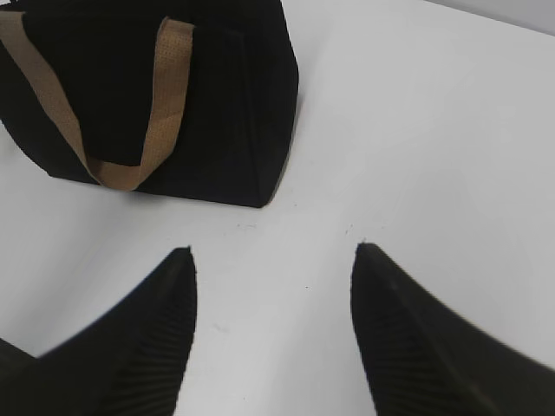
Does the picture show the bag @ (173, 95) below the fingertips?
No.
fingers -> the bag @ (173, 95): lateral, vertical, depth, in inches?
Left 2.9 inches; up 0.2 inches; forward 9.4 inches.
